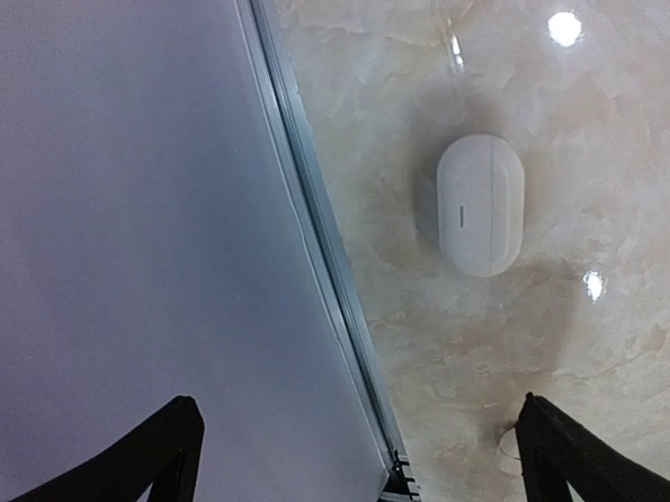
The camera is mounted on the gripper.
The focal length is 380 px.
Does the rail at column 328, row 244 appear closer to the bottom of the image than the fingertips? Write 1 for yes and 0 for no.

0.

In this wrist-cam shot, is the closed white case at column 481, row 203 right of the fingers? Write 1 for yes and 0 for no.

1

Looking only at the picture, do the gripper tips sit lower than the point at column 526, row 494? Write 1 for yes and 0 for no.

0.

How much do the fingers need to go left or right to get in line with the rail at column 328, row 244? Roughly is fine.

I need to move sideways to line up with the rail at column 328, row 244, and the move is 2 centimetres left.

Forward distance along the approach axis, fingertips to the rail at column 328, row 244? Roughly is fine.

The forward offset of the rail at column 328, row 244 from the gripper's fingertips along the approach axis is 15 centimetres.

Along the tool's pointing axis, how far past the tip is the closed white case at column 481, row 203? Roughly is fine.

Along the gripper's pointing direction, the closed white case at column 481, row 203 lies ahead of the fingertips by 9 centimetres.

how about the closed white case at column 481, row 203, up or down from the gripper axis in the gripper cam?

Pointing the TCP at the closed white case at column 481, row 203 means moving it in the image up.

